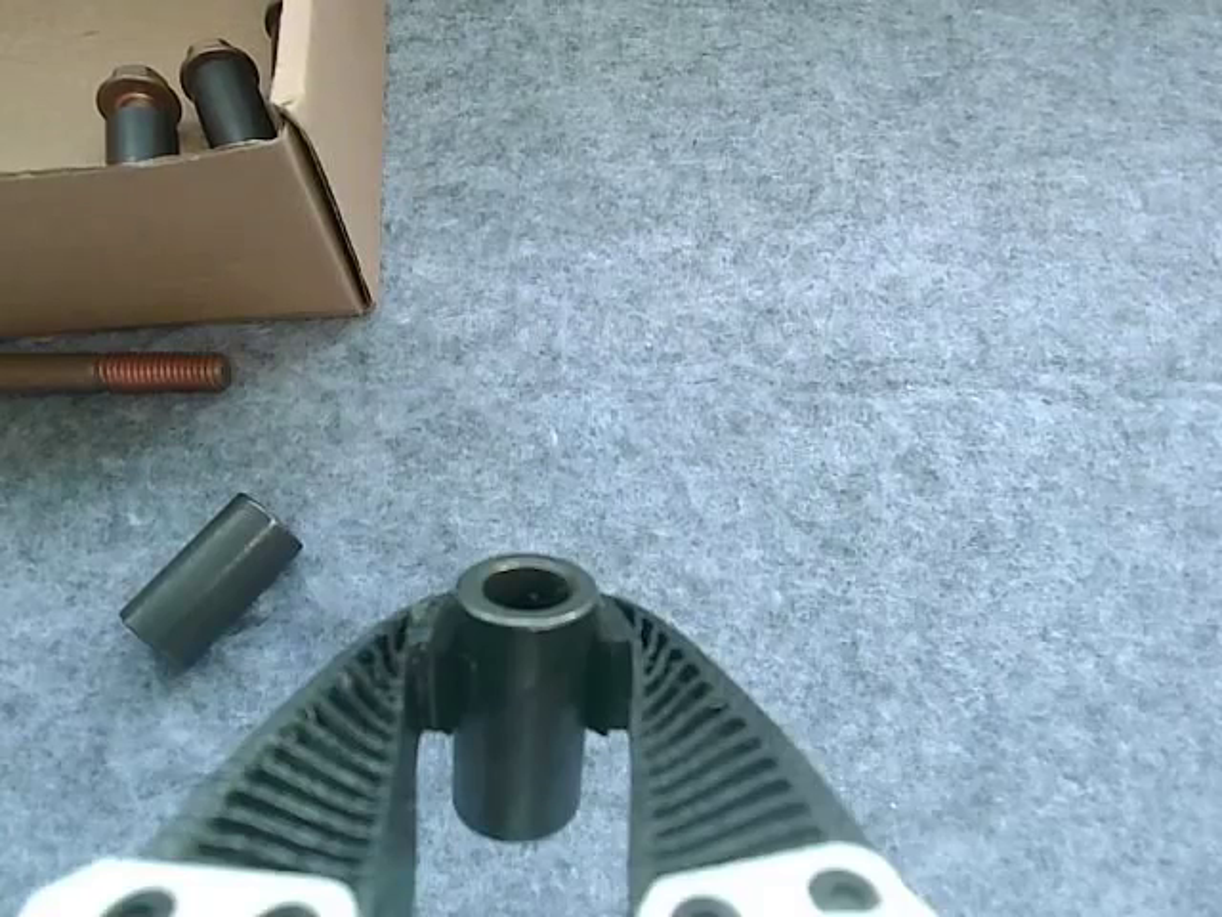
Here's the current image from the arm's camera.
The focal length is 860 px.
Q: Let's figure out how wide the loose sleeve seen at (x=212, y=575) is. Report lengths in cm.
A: About 2 cm.
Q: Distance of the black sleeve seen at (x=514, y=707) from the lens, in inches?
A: It's 4 in away.
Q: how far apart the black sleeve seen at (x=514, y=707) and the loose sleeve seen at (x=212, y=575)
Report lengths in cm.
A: Looks like 10 cm.
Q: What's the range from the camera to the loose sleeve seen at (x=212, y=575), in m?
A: It's about 0.18 m away.
